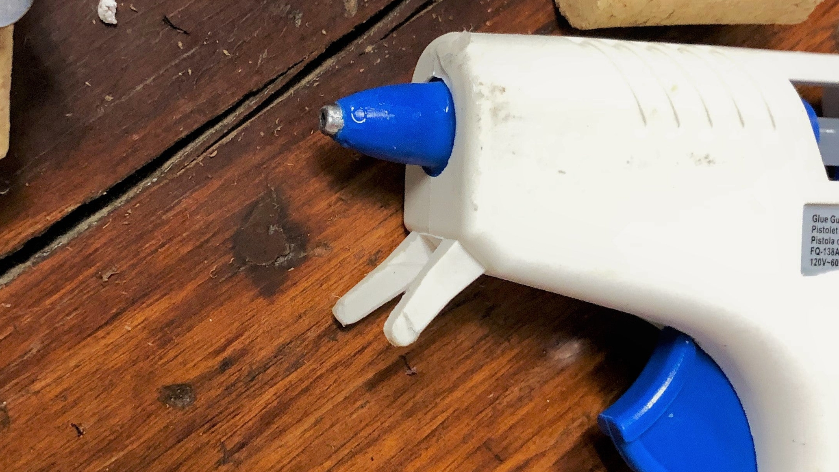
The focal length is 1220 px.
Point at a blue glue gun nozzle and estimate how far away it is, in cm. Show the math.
Position in the image: (395, 124)
Edges: (319, 118), (453, 127)
Apparent size = sqrt((453 - 319)^2 + (127 - 118)^2) = 134 px
Actual size: about 1.9 cm
Distance = focal length * actual size / apparent size = 1220 * 1.9 / 134 = 17.3 cm
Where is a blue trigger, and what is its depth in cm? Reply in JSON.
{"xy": [686, 430], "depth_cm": 18.6}
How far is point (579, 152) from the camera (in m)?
0.167
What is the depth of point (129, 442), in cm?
18.6
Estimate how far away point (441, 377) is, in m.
0.195
